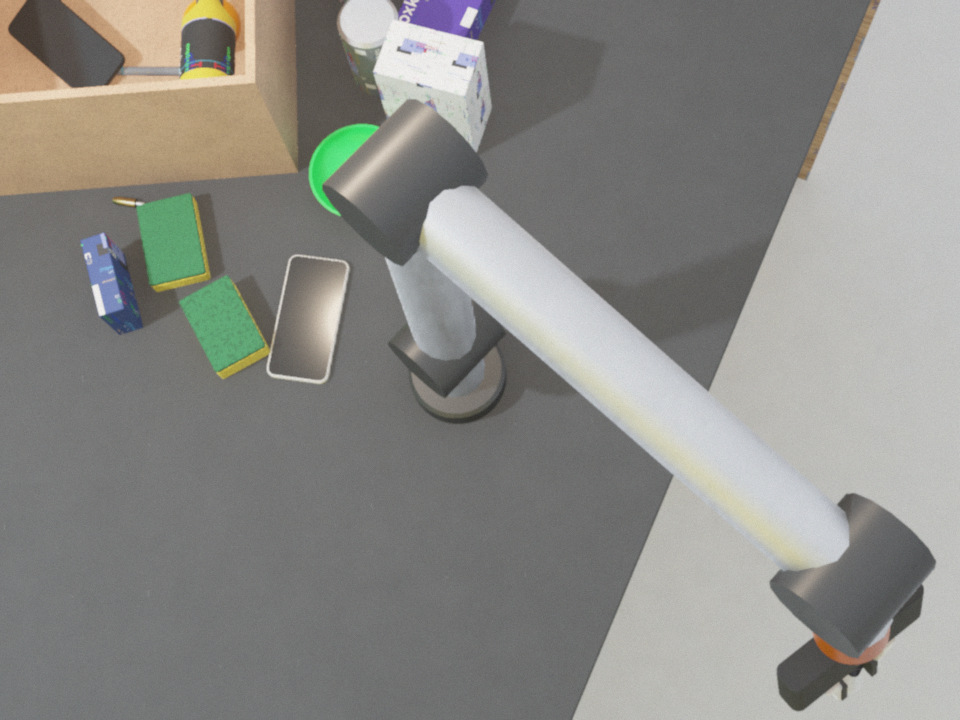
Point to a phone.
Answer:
(308, 319)

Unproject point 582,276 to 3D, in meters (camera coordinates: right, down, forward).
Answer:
(0.112, -0.091, 1.508)

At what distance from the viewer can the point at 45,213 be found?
5.152 ft

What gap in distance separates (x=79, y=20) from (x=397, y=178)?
0.838 meters

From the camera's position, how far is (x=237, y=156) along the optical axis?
4.966ft

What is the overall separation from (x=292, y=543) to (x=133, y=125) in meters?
0.465

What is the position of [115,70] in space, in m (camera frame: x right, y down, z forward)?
(-0.419, -0.333, 1.587)

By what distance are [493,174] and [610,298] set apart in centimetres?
19.6

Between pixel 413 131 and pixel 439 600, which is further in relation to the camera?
pixel 439 600

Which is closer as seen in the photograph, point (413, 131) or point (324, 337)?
point (413, 131)

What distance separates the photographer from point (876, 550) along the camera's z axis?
938 millimetres

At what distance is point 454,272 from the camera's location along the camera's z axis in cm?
94.2

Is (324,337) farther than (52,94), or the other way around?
(324,337)

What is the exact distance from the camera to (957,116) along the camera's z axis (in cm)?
237.3

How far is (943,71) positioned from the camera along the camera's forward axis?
2398 millimetres

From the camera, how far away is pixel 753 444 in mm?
947

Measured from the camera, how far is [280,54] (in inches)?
59.18

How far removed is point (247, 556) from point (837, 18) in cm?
89.1

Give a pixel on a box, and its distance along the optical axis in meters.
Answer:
(436, 76), 1.415 meters
